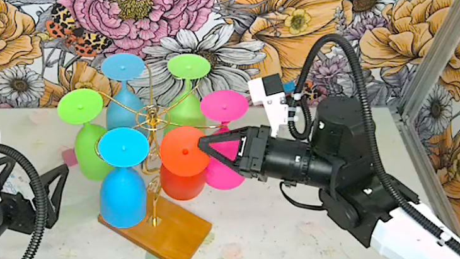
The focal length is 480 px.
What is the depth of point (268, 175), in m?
0.668
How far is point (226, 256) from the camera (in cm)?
98.1
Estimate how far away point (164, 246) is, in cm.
97.0
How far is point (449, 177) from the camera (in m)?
1.129
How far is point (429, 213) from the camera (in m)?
0.536
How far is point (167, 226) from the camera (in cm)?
103.9
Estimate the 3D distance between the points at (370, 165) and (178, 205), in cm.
50.4
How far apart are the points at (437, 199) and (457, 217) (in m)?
0.055
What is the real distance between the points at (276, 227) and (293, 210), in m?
0.402
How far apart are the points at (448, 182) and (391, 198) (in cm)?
72.5
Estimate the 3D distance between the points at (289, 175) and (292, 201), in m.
0.034
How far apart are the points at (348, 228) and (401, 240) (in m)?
0.059
